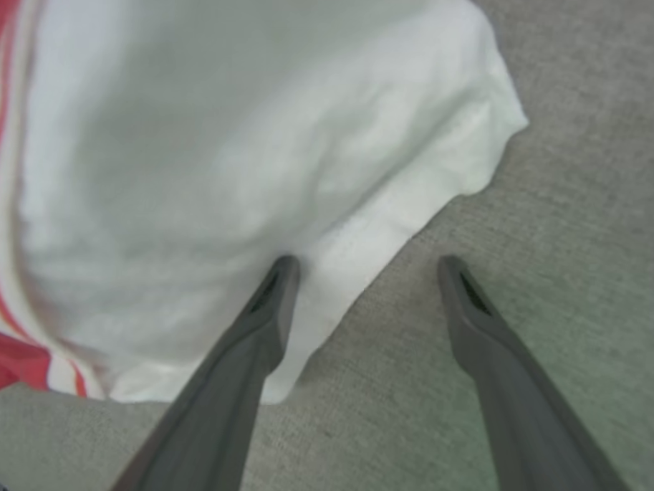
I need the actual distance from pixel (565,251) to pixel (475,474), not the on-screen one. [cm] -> Roughly 6.6 centimeters.
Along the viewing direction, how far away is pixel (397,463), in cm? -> Roughly 9.9 centimeters.
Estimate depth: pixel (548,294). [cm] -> Roughly 8.6 centimeters.
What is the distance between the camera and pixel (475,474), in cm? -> Roughly 9.2 centimeters.
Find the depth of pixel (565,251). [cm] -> Roughly 8.4 centimeters.
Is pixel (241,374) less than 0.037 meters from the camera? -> Nope.
